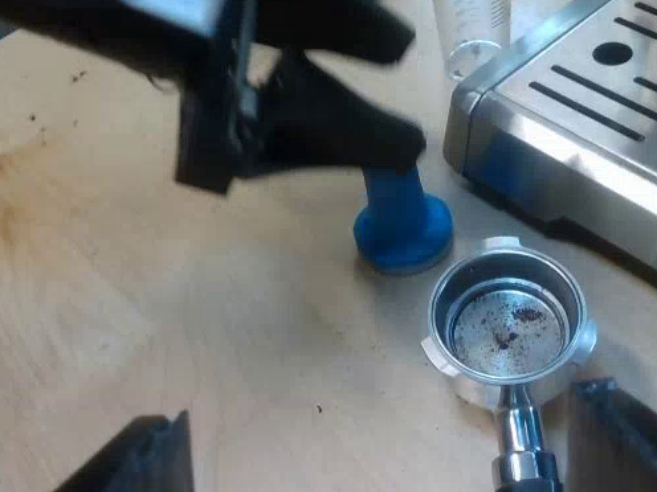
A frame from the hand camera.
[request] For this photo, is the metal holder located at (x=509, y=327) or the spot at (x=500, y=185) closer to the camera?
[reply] metal holder located at (x=509, y=327)
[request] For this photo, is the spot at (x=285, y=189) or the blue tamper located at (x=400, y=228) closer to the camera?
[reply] blue tamper located at (x=400, y=228)
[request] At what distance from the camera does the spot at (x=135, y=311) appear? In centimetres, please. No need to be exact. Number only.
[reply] 43
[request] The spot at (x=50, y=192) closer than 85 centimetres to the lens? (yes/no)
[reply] yes
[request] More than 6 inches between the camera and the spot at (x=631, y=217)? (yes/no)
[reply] yes
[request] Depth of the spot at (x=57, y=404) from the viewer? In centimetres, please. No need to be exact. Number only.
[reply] 40
